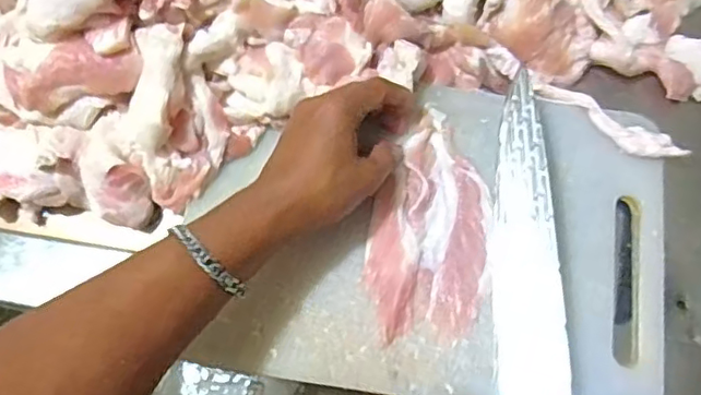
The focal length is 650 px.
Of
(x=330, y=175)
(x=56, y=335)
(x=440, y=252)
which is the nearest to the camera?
(x=56, y=335)

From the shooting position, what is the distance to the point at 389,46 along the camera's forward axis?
1.633 feet

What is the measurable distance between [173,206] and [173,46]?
0.376 feet

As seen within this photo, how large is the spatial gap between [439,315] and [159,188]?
0.716 ft

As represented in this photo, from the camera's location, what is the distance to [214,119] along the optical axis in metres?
0.464

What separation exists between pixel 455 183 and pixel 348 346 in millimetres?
142

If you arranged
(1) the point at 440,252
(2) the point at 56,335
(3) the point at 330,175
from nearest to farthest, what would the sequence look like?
(2) the point at 56,335, (3) the point at 330,175, (1) the point at 440,252

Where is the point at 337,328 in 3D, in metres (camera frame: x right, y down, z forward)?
(-0.009, 0.089, 0.438)

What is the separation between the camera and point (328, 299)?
44.7 centimetres

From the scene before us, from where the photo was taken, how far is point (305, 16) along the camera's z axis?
469mm

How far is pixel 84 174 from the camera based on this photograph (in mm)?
464

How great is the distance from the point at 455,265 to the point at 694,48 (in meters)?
0.264

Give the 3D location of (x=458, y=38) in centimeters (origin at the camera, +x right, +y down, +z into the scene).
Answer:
(8.3, -12.3, 49.9)

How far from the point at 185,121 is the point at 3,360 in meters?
0.214

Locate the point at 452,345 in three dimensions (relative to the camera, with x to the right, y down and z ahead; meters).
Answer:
(0.069, 0.100, 0.438)

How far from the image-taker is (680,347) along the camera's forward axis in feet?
1.493

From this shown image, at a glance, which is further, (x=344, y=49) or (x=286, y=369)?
(x=344, y=49)

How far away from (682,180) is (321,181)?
0.300 m

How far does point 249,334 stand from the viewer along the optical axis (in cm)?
43.5

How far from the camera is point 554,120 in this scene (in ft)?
1.624

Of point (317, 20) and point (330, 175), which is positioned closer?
point (330, 175)

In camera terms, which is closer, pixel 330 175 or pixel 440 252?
pixel 330 175

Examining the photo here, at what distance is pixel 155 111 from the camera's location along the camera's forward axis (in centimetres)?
44.8
